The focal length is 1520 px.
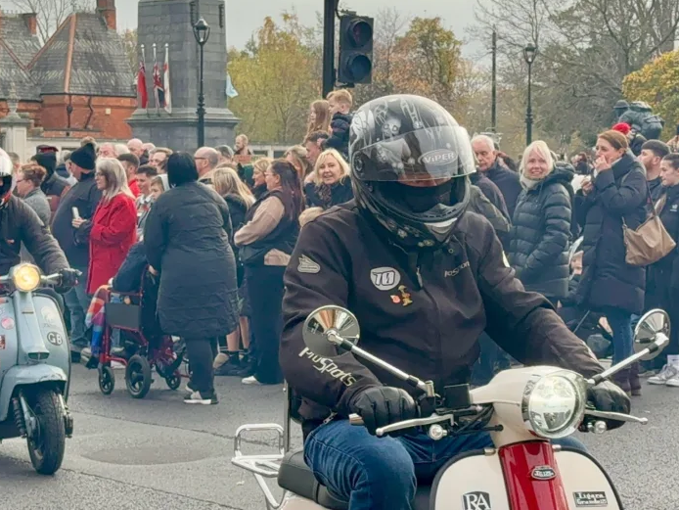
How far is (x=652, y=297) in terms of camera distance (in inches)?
507

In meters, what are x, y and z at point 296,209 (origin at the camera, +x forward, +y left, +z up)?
(12.35, 0.35, 0.36)

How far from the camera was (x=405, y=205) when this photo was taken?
14.2 ft

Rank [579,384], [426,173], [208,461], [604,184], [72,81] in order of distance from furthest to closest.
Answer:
[72,81]
[604,184]
[208,461]
[426,173]
[579,384]

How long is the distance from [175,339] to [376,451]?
9.55 m

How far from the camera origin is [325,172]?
430 inches

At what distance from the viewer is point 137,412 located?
441 inches

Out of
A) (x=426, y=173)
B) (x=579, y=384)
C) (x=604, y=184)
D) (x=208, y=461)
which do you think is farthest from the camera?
(x=604, y=184)

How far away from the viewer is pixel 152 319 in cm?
1227

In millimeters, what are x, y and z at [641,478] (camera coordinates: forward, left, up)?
(8415, -1667, -1232)

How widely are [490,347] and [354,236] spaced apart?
7.44 m

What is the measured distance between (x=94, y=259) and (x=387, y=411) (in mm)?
10332

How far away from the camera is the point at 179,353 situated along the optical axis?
487 inches

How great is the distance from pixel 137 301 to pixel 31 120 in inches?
2581

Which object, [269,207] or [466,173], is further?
[269,207]

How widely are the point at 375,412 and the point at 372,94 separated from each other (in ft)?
193

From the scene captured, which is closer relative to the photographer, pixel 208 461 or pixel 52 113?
pixel 208 461

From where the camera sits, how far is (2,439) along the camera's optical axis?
919 centimetres

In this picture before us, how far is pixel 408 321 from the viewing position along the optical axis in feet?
14.1

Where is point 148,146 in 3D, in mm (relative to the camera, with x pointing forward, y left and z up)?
(18906, 2376, 1349)

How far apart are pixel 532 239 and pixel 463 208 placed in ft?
23.8

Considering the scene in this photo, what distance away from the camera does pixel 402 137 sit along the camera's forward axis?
4300 millimetres
